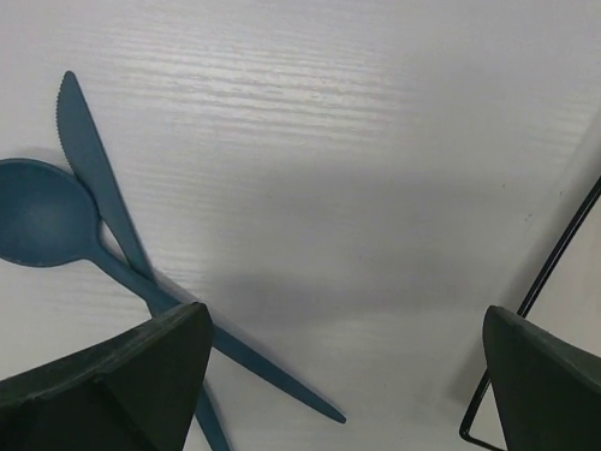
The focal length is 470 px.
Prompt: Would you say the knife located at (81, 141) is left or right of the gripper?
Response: left

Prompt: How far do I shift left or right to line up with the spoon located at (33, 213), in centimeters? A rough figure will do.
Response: 12 to the left

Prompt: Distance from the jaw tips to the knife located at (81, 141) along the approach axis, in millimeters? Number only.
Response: 69

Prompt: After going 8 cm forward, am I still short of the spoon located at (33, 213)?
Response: nope

